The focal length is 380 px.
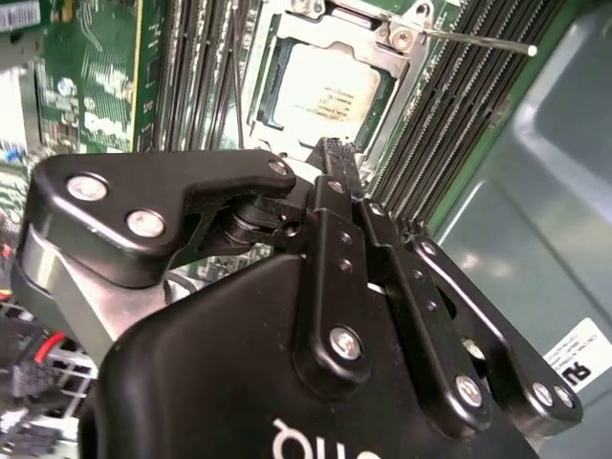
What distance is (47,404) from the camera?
0.702 feet

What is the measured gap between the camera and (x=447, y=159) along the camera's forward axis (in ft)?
0.644

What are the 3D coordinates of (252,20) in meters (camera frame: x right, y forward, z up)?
(-0.022, 0.162, 0.089)

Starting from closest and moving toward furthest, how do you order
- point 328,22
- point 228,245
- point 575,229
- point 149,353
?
1. point 149,353
2. point 228,245
3. point 575,229
4. point 328,22

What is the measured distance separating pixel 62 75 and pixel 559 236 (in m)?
0.227

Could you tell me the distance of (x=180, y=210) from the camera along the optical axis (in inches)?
3.27

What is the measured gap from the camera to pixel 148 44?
14.9 cm

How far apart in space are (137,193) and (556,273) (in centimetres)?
14.2

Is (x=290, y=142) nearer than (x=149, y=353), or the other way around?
(x=149, y=353)

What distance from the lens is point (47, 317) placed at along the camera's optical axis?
85 mm

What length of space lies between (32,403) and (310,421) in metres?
0.217

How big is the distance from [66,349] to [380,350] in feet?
0.823

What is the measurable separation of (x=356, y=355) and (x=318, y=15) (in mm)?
145

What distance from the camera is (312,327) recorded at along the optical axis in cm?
6.9

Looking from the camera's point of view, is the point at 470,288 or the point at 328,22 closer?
the point at 470,288

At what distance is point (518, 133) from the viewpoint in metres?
0.180

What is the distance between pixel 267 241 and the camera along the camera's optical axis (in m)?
0.119

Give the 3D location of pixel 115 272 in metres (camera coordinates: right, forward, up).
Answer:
(-0.036, 0.072, -0.008)

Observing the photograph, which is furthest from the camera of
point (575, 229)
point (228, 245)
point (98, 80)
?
point (98, 80)

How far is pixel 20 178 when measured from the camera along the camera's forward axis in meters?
0.212

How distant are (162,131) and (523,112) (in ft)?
0.577

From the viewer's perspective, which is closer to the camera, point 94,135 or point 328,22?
point 328,22

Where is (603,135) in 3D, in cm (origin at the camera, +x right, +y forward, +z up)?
(11.0, 13.8, 3.4)
